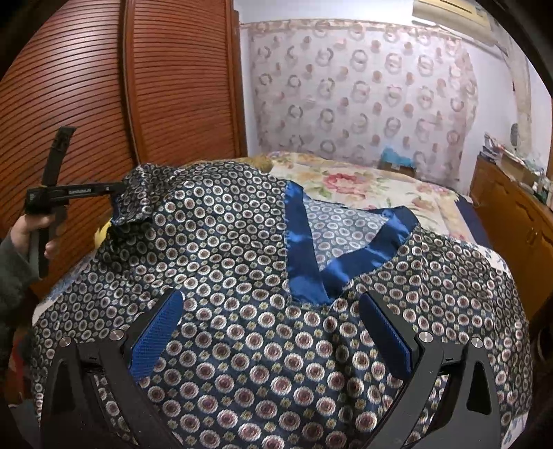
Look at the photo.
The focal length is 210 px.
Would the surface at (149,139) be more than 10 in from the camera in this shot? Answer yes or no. Yes
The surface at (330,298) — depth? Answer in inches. Around 7.4 in
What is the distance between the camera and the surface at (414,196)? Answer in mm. Around 939 mm
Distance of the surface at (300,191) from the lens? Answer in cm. Around 36.9 cm
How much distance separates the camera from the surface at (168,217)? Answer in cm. Around 25.4 cm
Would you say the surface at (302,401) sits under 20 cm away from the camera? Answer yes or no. Yes
